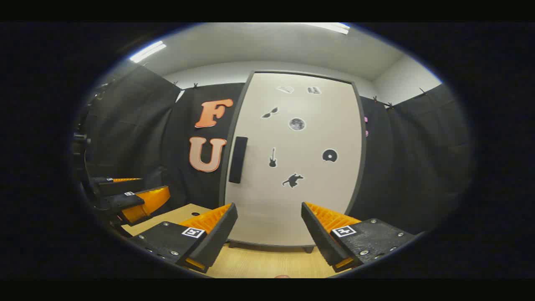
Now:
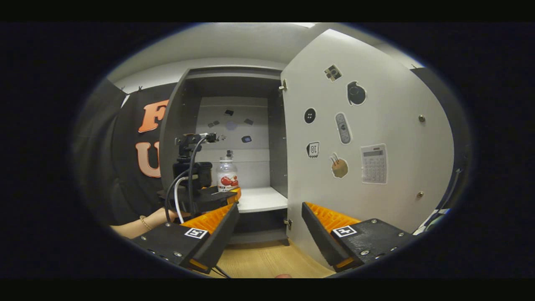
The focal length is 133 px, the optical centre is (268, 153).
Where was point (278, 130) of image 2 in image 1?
hidden
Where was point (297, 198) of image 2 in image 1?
hidden
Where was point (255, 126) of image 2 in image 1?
hidden
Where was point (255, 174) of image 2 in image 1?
hidden
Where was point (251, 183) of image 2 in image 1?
hidden
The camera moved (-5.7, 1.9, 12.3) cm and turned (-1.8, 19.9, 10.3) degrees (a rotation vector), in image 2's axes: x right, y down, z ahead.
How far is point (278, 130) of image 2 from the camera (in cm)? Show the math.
Same point in image 1: hidden, so can't triangulate
Depth: about 54.6 cm
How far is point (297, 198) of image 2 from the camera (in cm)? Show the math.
Same point in image 1: hidden, so can't triangulate
Depth: about 34.6 cm
